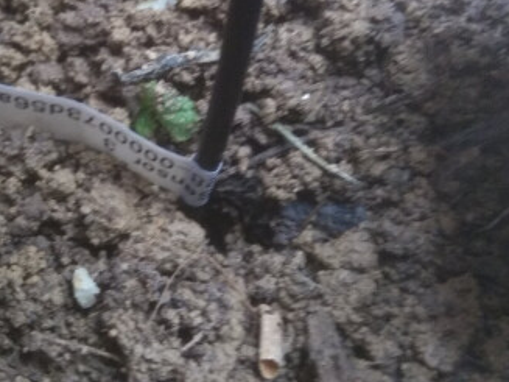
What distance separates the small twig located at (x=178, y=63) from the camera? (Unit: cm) about 21.8 centimetres
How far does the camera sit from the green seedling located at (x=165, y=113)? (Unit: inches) about 8.5 inches
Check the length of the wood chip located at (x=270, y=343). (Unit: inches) about 0.5 inches
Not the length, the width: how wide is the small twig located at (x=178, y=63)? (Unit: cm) about 0.3 centimetres
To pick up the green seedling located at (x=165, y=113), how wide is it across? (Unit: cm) about 1.1 centimetres
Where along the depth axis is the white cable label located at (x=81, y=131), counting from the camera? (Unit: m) about 0.215 metres
